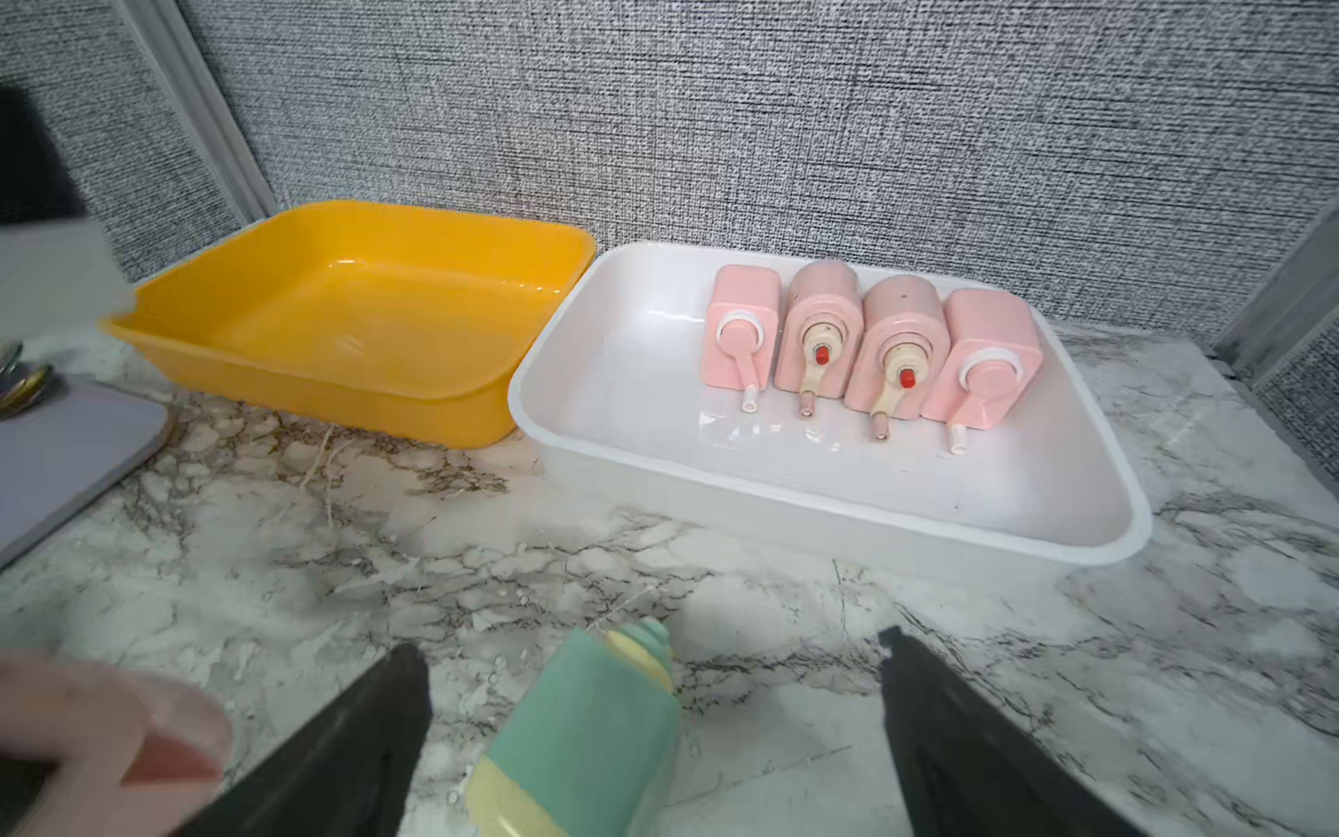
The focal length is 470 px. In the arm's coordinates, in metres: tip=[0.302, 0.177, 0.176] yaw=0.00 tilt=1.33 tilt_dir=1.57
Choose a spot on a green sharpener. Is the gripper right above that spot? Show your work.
Green sharpener: pixel (586, 732)
Spot straight below the gripper: (661, 800)
Error right in the image ~ -0.026 m
Error up in the image ~ 0.016 m
Image right, in the arm's axes = (cos(yaw), sin(yaw)) = (cos(0.00), sin(0.00)) = (1.000, 0.000)
Image up, in the arm's axes = (-sin(yaw), cos(yaw)) = (0.000, 1.000)
Move = error right * image right + error up * image up = -0.026 * (1.000, 0.000) + 0.016 * (0.000, 1.000) = (-0.026, 0.016) m
Target = tip + move = (0.302, 0.177) + (-0.026, 0.016) = (0.276, 0.193) m
Distance to move = sqrt((-0.026)**2 + 0.016**2) = 0.031 m
Lined up (within 0.02 m)? 0.031 >= 0.02, so no
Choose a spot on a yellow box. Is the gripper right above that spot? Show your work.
Yellow box: pixel (326, 406)
Spot straight below the gripper: (661, 800)
Error right in the image ~ -0.244 m
Error up in the image ~ 0.221 m
Image right, in the arm's axes = (cos(yaw), sin(yaw)) = (cos(0.00), sin(0.00)) = (1.000, 0.000)
Image up, in the arm's axes = (-sin(yaw), cos(yaw)) = (0.000, 1.000)
Move = error right * image right + error up * image up = -0.244 * (1.000, 0.000) + 0.221 * (0.000, 1.000) = (-0.244, 0.221) m
Target = tip + move = (0.302, 0.177) + (-0.244, 0.221) = (0.058, 0.398) m
Distance to move = sqrt((-0.244)**2 + 0.221**2) = 0.329 m
Lined up (within 0.02 m)? 0.329 >= 0.02, so no
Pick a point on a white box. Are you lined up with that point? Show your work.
White box: pixel (868, 540)
Spot straight below the gripper: (661, 800)
Error right in the image ~ 0.115 m
Error up in the image ~ 0.114 m
Image right, in the arm's axes = (cos(yaw), sin(yaw)) = (cos(0.00), sin(0.00)) = (1.000, 0.000)
Image up, in the arm's axes = (-sin(yaw), cos(yaw)) = (0.000, 1.000)
Move = error right * image right + error up * image up = 0.115 * (1.000, 0.000) + 0.114 * (0.000, 1.000) = (0.115, 0.114) m
Target = tip + move = (0.302, 0.177) + (0.115, 0.114) = (0.417, 0.291) m
Distance to move = sqrt(0.115**2 + 0.114**2) = 0.162 m
Lined up (within 0.02 m)? 0.162 >= 0.02, so no
